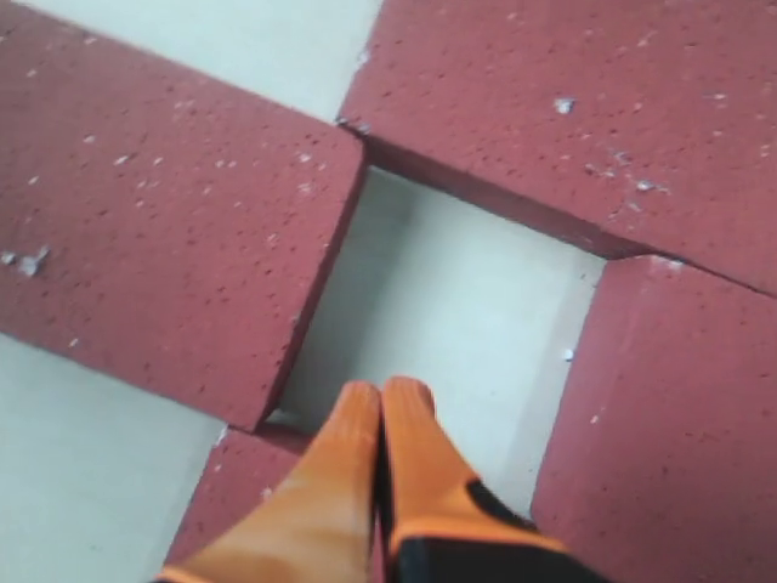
**Question:** Looking at the image, does the brick located at (657, 486) sit to the right of the end effector?
**Answer:** Yes

**Question:** What is the forward (approach-axis) distance from the jaw tips to the brick located at (657, 486)? (in inches) A rough figure will do. Number only.
**Answer:** 3

**Question:** Tell me whether the hand should shift up or down, as the wrist camera sees it, to point at the brick located at (657, 486).
**Answer:** down

